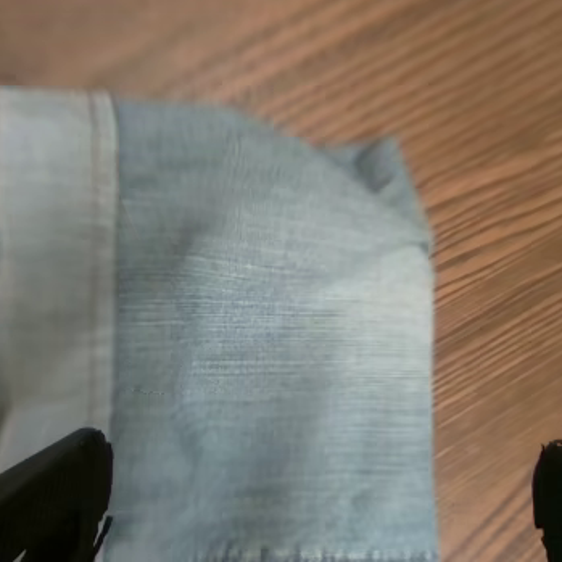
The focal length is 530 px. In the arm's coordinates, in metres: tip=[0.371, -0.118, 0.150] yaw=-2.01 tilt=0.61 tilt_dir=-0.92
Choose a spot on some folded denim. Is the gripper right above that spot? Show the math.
Folded denim: pixel (263, 337)
Where the gripper would land: (234, 384)
Offset right in the picture ~ 0.011 m
Offset up in the picture ~ 0.017 m
Picture right, in the arm's axes = (cos(yaw), sin(yaw)) = (cos(-2.01), sin(-2.01)) = (-0.425, -0.905)
Picture up, in the arm's axes = (-sin(yaw), cos(yaw)) = (0.905, -0.425)
Move = offset right * picture right + offset up * picture up = 0.011 * (-0.425, -0.905) + 0.017 * (0.905, -0.425) = (0.011, -0.017) m
Goal = tip + move = (0.371, -0.118) + (0.011, -0.017) = (0.382, -0.135) m
Length of the move = sqrt(0.011**2 + (-0.017)**2) = 0.02025 m
Lined up (within 0.02 m)? 0.02025 >= 0.02, so no
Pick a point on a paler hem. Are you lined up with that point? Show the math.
Paler hem: pixel (53, 242)
Where the gripper would land: (234, 384)
Offset right in the picture ~ -0.060 m
Offset up in the picture ~ 0.048 m
Picture right, in the arm's axes = (cos(yaw), sin(yaw)) = (cos(-2.01), sin(-2.01)) = (-0.425, -0.905)
Picture up, in the arm's axes = (-sin(yaw), cos(yaw)) = (0.905, -0.425)
Move = offset right * picture right + offset up * picture up = -0.060 * (-0.425, -0.905) + 0.048 * (0.905, -0.425) = (0.069, 0.034) m
Goal = tip + move = (0.371, -0.118) + (0.069, 0.034) = (0.440, -0.084) m
Length of the move = sqrt(0.069**2 + 0.034**2) = 0.077 m
Lined up (within 0.02 m)? 0.077 >= 0.02, so no
